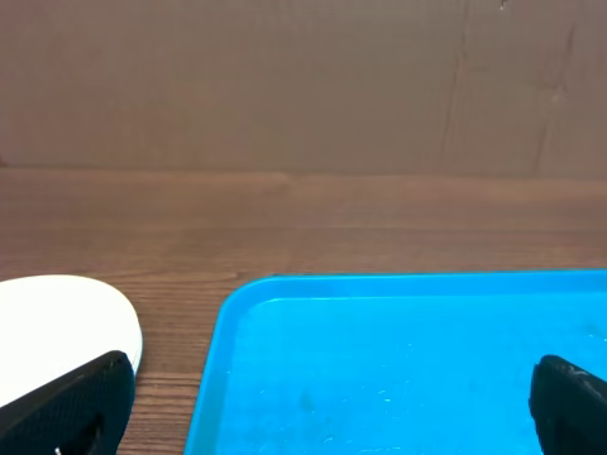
Prompt: Between the spot at (321,22) and the spot at (22,400), which is nearer the lens?
Response: the spot at (22,400)

Prompt: Between the spot at (3,194) and the spot at (237,367), which is nearer the lens?
Response: the spot at (237,367)

Prompt: I want to know how far the spot at (331,121) is from the camera. Use cm.
Response: 57.7 centimetres

Prompt: At what distance from the camera does the spot at (484,142) appear? Use cm.
Response: 57.8 centimetres

